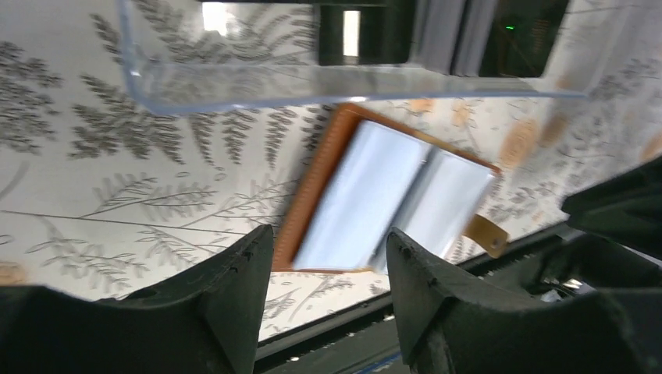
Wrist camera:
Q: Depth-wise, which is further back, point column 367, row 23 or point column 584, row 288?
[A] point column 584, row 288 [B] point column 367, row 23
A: A
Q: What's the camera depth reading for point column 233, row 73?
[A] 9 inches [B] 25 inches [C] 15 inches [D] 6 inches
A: D
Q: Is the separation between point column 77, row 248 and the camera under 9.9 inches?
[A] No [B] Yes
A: B
